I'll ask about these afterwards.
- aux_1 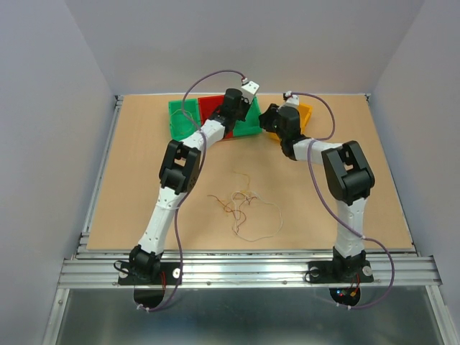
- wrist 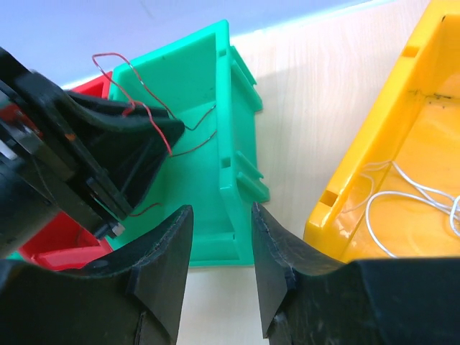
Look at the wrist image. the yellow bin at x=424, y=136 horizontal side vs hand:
right
